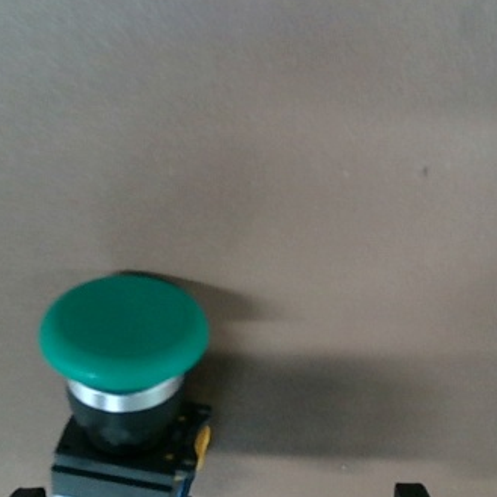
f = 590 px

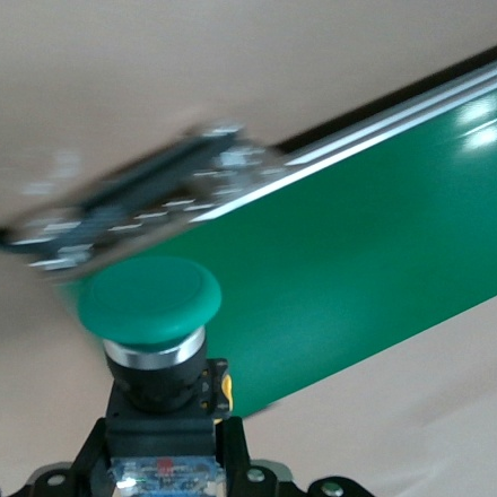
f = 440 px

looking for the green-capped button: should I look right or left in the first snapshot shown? left
